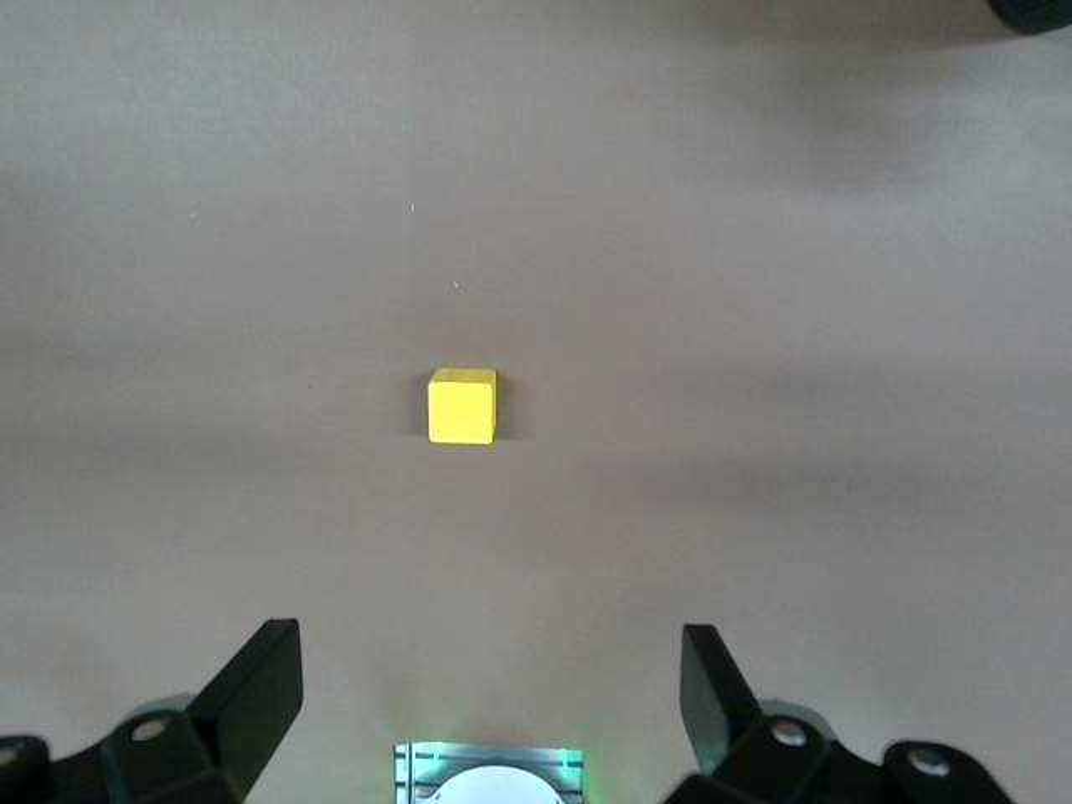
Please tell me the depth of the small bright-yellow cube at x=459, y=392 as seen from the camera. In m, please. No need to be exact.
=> 0.49 m
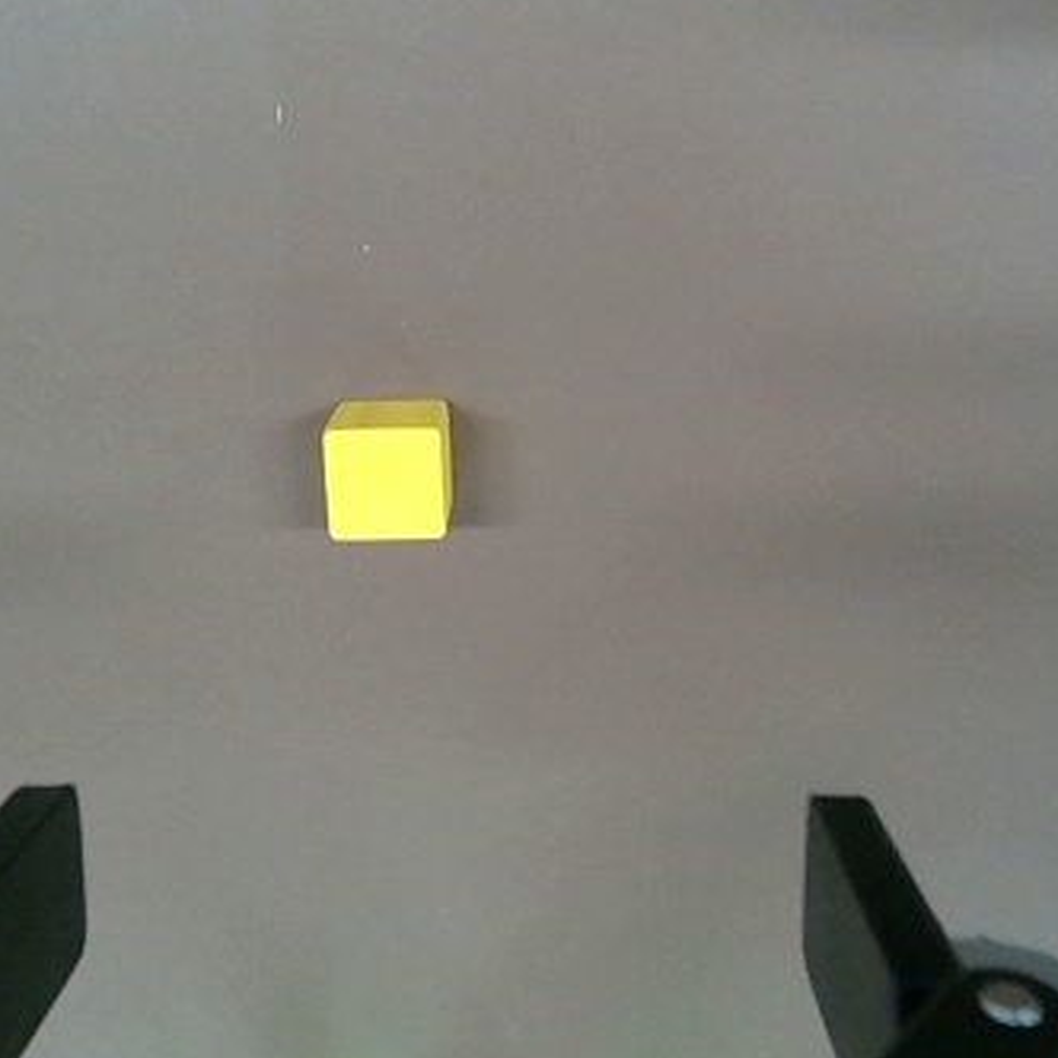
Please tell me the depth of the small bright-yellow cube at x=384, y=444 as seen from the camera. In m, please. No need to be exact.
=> 0.51 m
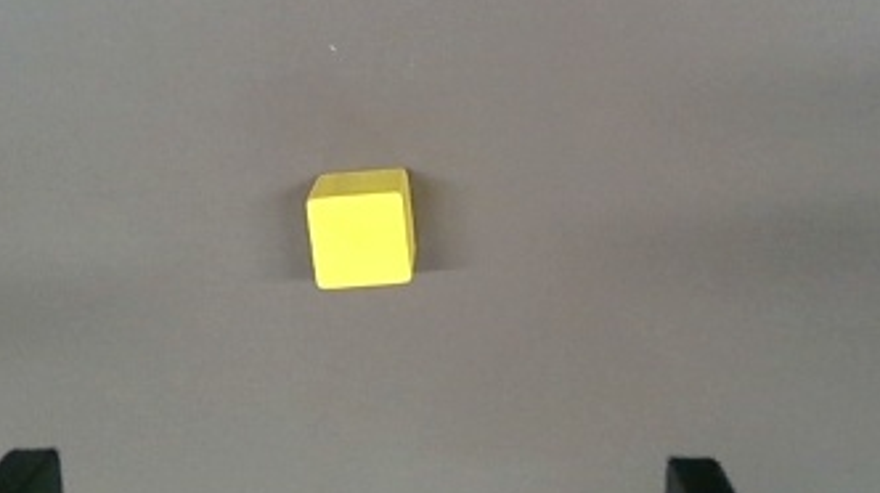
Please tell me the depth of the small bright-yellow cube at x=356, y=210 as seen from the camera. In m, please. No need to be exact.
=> 0.51 m
